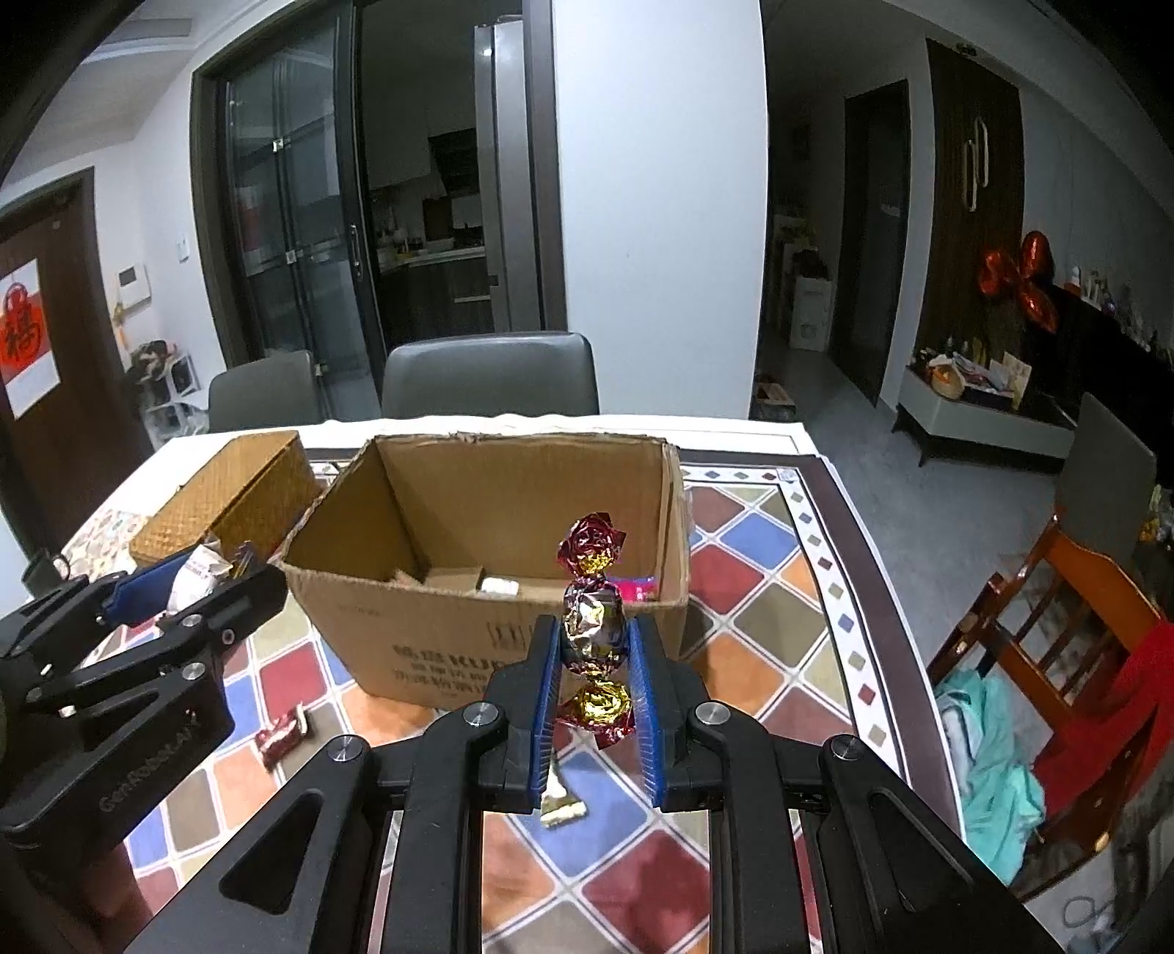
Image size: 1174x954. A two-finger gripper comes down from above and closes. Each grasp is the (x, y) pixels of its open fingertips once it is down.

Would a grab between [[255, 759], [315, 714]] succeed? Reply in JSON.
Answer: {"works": true}

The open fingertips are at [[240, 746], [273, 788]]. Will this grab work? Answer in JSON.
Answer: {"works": false, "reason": "misses"}

